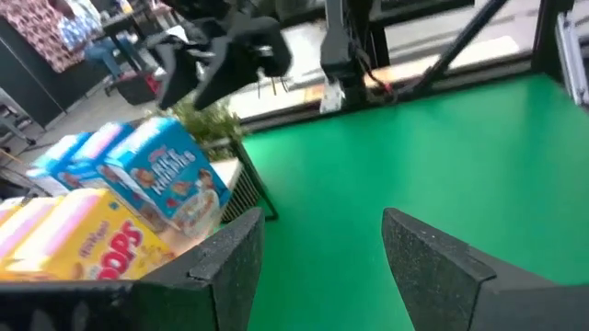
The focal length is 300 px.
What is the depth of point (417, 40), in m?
2.531
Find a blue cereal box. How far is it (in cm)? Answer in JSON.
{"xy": [158, 161], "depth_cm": 29.2}
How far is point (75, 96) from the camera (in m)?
4.955
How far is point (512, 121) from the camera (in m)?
0.502
